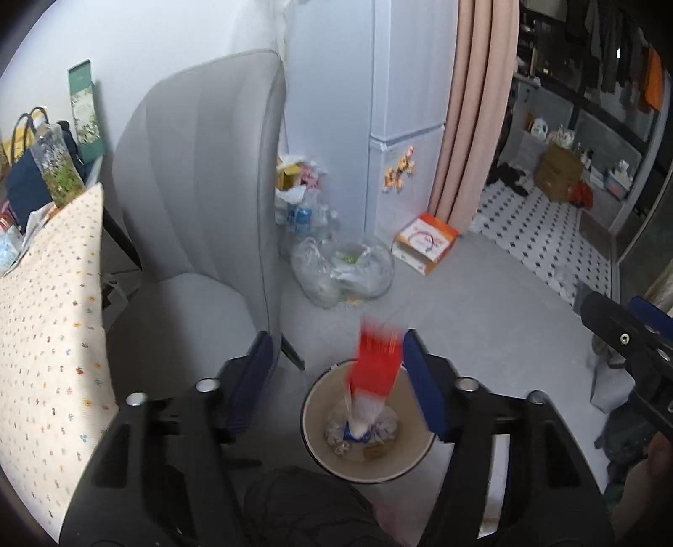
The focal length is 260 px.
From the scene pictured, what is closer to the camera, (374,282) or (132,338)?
(132,338)

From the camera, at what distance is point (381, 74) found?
0.553 metres

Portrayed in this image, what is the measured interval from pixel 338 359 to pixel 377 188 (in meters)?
0.609

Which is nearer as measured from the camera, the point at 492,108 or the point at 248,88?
the point at 248,88

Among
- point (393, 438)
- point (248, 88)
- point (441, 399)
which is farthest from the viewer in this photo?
point (393, 438)

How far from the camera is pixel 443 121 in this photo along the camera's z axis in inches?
34.70

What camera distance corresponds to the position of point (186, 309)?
1.655ft

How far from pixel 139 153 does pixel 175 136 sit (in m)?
0.109

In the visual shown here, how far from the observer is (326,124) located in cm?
82.6

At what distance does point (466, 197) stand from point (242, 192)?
106.5 centimetres

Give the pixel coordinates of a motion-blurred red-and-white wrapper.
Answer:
(377, 370)

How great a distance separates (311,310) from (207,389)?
945mm

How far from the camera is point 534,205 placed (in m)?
1.547

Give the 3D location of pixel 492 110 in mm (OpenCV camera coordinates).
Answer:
(592, -602, 709)

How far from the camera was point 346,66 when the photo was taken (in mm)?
603

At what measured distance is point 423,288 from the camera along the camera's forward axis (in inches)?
42.16

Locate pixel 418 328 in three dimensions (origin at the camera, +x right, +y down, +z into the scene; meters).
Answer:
(0.319, 0.229, 0.949)

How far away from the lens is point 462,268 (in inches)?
44.91
